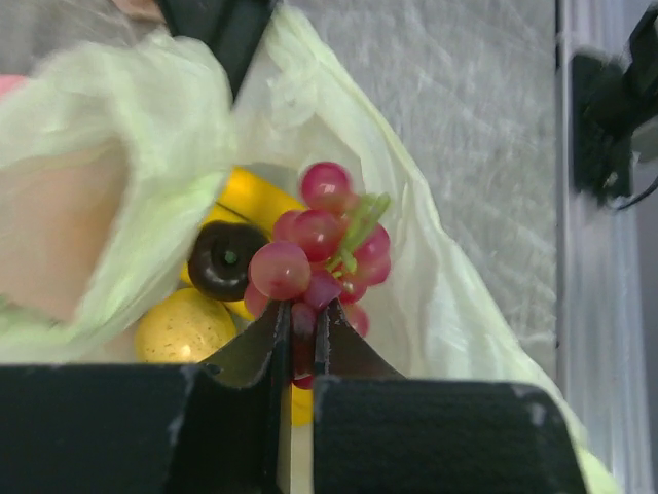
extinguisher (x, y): Extinguisher not found.
grapes position in the image: (308, 242)
